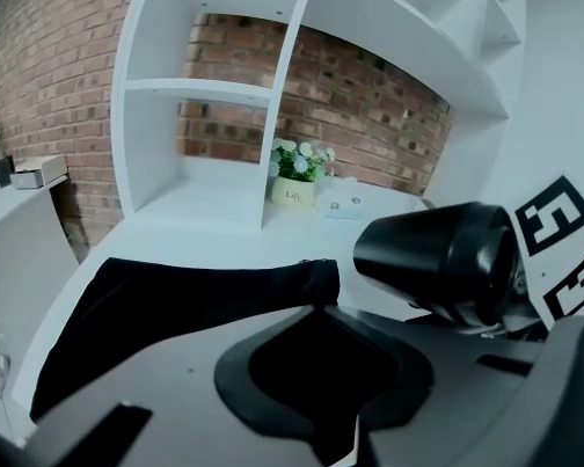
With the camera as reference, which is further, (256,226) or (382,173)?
(382,173)

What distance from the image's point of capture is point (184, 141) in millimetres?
498

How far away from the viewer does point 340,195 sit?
47.1 cm

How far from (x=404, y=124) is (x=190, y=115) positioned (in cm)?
77.6

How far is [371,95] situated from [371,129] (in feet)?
0.403

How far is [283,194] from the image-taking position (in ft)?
1.500

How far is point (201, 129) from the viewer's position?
48.4cm

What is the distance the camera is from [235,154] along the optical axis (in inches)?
21.51

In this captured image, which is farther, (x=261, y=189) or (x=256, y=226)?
(x=256, y=226)

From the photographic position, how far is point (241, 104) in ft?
1.497

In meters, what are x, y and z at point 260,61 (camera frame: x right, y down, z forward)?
(-0.115, -0.504, 0.386)

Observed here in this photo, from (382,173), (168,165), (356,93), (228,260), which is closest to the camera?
(228,260)

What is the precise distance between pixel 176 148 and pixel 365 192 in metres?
0.633

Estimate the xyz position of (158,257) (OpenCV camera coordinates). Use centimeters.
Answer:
(-21.6, 4.1, 25.3)

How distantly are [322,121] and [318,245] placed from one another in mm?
430

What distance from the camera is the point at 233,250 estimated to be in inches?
11.99

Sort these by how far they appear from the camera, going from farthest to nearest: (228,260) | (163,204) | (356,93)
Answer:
(356,93)
(163,204)
(228,260)

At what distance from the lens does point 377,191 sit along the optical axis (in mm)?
602

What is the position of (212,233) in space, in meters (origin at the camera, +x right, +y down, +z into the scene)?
(-0.152, 0.001, 0.327)

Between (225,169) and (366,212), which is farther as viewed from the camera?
(366,212)

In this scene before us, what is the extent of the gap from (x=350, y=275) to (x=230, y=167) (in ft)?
1.445

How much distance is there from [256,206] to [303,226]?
12.4 cm

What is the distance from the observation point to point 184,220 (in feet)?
1.099
